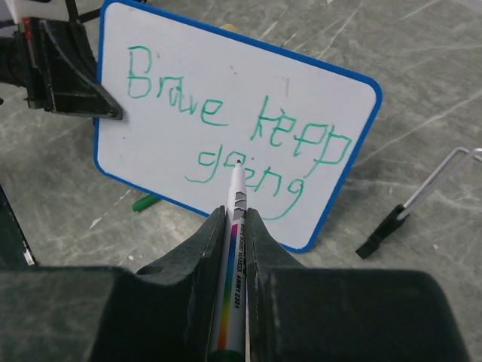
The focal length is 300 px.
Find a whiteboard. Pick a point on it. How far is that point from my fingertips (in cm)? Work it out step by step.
Where the fingertips would meet: pixel (236, 216), depth ≈ 14.9 cm
Whiteboard: pixel (212, 97), depth ≈ 31.1 cm
Forward = object depth − fingertip depth = 31.1 − 14.9 = 16.2 cm
Right of the fingertips ≈ -3.1 cm
Down from the fingertips ≈ -10.4 cm
Total distance = √(forward² + right² + down²) = √(16.2² + (-3.1)² + (-10.4)²) = 19.5 cm
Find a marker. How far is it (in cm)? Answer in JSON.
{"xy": [228, 328], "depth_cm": 8.2}
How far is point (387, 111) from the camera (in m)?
0.382
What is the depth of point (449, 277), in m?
0.316
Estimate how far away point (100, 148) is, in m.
0.377
